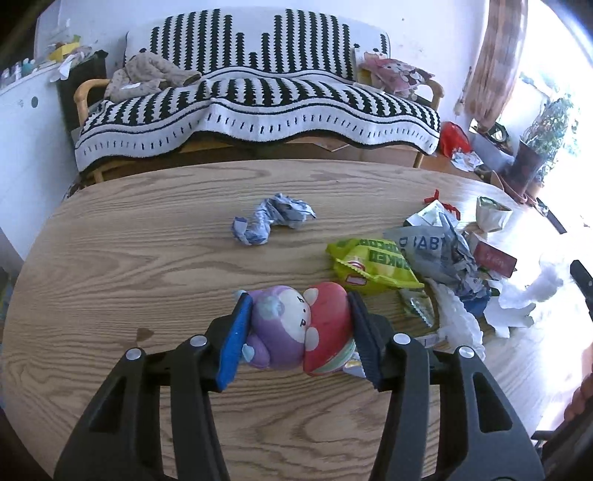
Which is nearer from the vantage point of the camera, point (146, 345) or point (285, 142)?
point (146, 345)

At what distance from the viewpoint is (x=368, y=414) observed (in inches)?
5.36

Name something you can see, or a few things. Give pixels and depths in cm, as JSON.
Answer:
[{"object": "yellow-green snack wrapper", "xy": [370, 264], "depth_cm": 17.5}, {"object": "grey crumpled bag", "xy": [441, 251], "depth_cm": 19.3}, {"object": "sofa", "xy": [259, 96], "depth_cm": 66.9}, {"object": "wooden table", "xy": [148, 259], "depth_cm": 21.2}, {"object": "crumpled blue-white paper", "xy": [272, 218], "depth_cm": 25.2}, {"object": "small plush toy", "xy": [296, 325], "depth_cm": 9.6}]

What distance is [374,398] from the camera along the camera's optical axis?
14.6cm

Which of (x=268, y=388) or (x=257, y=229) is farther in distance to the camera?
(x=257, y=229)

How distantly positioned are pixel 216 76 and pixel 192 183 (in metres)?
0.98

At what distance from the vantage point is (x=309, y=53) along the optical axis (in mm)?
957

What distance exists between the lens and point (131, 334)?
15.4 centimetres

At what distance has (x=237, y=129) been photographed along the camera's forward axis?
0.69m

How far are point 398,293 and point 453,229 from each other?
9.0 centimetres

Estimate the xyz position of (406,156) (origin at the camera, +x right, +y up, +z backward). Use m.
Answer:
(0.584, 0.446, -1.072)

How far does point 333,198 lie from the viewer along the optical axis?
12.41 inches

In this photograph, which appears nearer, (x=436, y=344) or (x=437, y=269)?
(x=436, y=344)

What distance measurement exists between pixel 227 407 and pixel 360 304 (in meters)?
0.13

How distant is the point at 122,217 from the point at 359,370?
13.06 inches

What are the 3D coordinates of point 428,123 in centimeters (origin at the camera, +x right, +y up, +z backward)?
(63.0, 55.8, -86.0)

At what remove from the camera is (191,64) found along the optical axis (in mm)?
822

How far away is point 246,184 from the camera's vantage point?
31.7 cm
